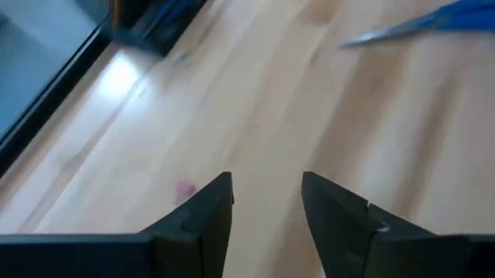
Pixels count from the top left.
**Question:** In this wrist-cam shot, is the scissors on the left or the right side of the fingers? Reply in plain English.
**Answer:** Should be right.

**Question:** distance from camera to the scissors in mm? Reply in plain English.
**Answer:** Around 229 mm.

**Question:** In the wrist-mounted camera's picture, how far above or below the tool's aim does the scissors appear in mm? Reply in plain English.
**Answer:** Target offset 86 mm up.

